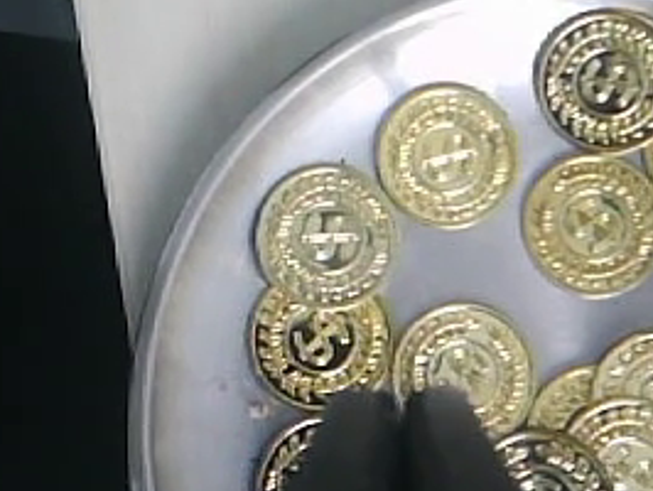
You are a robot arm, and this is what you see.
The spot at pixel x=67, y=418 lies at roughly 50.4 centimeters from the camera.
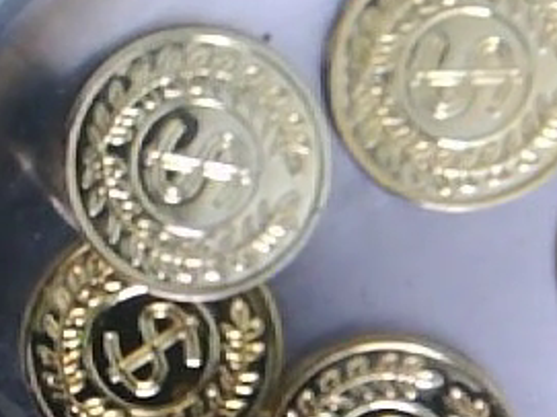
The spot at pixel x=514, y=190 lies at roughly 13.5 centimeters from the camera.
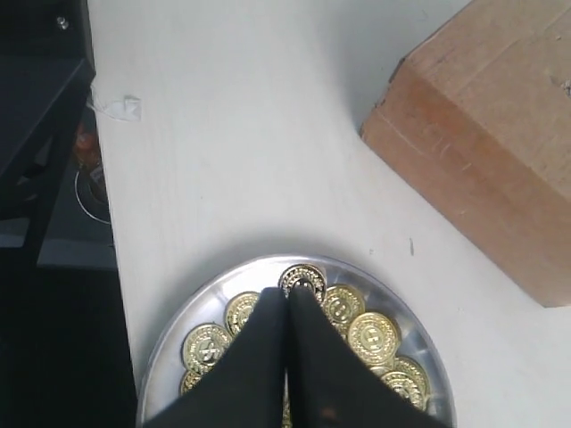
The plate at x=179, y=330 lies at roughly 30.2 centimeters from the camera.
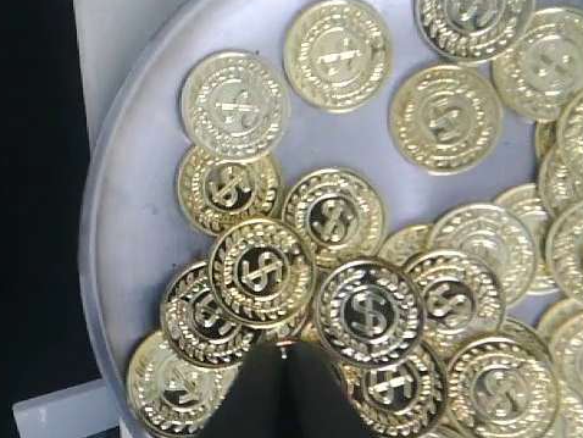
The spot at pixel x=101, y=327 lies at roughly 18.3 centimeters from the camera.
